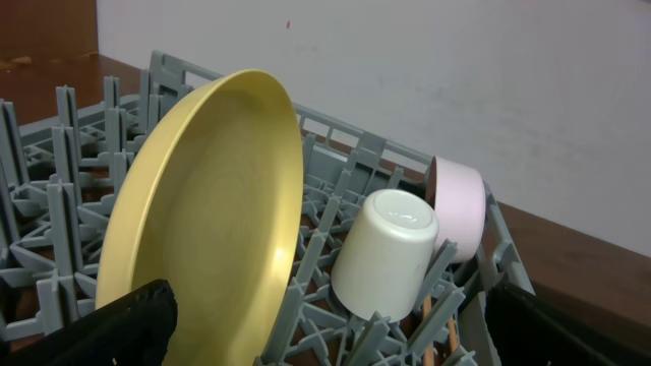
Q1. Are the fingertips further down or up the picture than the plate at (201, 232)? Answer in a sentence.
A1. In the picture, the fingertips appear further down.

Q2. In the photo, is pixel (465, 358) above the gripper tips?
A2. No.

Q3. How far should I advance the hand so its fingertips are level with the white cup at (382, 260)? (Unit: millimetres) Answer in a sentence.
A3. Projected onto the approach axis, the distance from the fingertips to the white cup at (382, 260) comes to 112 millimetres.

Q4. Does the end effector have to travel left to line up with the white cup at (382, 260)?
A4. No.

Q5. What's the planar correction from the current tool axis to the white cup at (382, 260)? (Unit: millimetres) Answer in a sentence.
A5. The sideways and vertical offset from the gripper's axis to the white cup at (382, 260) is 38 millimetres right and 77 millimetres down.

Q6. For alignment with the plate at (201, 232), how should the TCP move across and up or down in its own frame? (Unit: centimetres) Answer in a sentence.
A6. In the tool frame, pointing the fingers straight at the plate at (201, 232) calls for a shift of 7.0 centimetres left and 3.4 centimetres down.

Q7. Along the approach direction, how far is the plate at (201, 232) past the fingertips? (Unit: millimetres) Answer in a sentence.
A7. Along where the gripper points, the separation between its tips and the plate at (201, 232) is 83 millimetres.

